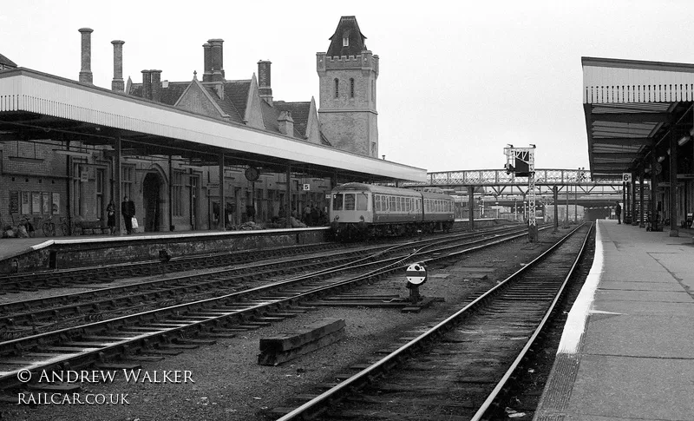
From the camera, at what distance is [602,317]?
34.8 feet

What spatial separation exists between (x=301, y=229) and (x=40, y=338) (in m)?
27.6

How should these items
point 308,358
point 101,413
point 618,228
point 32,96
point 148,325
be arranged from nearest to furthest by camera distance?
point 101,413 → point 308,358 → point 148,325 → point 32,96 → point 618,228

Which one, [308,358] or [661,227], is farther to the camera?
[661,227]

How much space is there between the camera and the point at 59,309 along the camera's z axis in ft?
41.2

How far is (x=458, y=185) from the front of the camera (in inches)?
3046

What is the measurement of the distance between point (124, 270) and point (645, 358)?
15.6 meters

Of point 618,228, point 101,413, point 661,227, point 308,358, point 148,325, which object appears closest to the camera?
point 101,413

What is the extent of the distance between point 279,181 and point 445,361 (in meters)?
40.8

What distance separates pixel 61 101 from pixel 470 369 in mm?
15888

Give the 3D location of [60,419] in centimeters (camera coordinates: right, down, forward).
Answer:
(-227, 166, 657)

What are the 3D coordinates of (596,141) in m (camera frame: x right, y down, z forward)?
(12.55, -3.45, 41.69)

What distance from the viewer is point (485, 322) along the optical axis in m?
12.4

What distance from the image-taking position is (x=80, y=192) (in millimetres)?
30703

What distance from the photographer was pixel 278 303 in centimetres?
1370

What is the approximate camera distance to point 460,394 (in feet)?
24.5

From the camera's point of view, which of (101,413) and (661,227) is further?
(661,227)

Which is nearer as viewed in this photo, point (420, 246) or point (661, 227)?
point (420, 246)

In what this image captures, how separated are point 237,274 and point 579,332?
1225 centimetres

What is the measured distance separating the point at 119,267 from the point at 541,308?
12357 millimetres

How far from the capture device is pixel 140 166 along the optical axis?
117 feet

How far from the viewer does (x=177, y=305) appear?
13.1 metres

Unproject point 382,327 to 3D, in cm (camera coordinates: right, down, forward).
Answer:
(51, 169, 1198)
